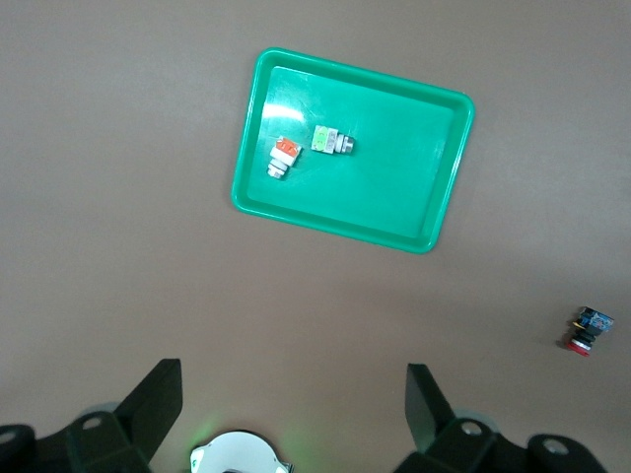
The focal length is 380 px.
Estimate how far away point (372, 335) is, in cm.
67.3
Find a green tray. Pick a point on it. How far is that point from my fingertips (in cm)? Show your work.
Where the fingertips would meet: pixel (294, 385), depth ≈ 16.4 cm
Green tray: pixel (382, 194), depth ≈ 62.4 cm
Ahead = object depth - fingertip depth = 62.4 - 16.4 = 46.0 cm
Right of the fingertips ≈ 11.4 cm
Down from the fingertips ≈ -13.7 cm
Total distance = sqrt(ahead^2 + right^2 + down^2) = sqrt(46.0^2 + 11.4^2 + (-13.7)^2) = 49.3 cm
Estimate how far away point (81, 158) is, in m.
0.62
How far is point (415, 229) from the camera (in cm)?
63.4
